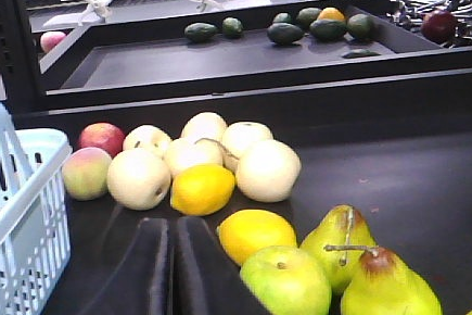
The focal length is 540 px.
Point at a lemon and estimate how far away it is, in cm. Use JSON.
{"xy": [203, 189], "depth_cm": 66.9}
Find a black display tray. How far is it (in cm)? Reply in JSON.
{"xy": [130, 62], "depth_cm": 149.6}
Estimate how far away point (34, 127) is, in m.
0.964
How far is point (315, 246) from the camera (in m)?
0.513
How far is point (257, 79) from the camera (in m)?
1.017
